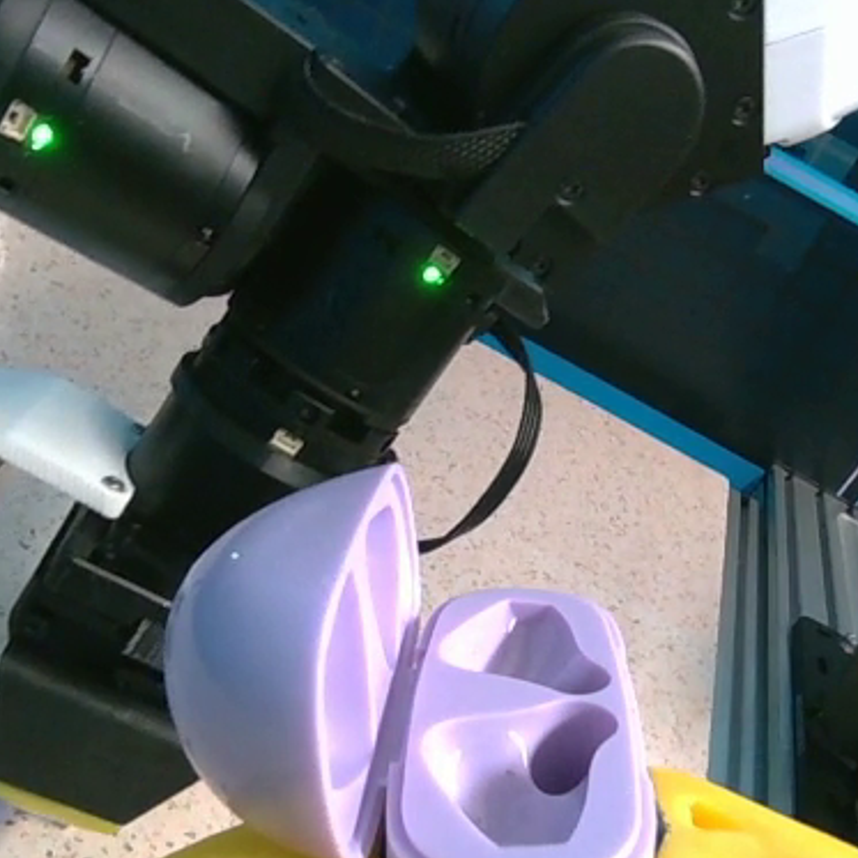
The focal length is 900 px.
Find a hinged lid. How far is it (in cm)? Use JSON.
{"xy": [293, 622], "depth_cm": 6.4}
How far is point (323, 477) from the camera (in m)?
0.228
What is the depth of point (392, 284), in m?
0.208
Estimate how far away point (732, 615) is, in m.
0.587
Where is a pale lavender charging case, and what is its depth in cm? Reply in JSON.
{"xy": [484, 730], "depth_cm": 7.1}
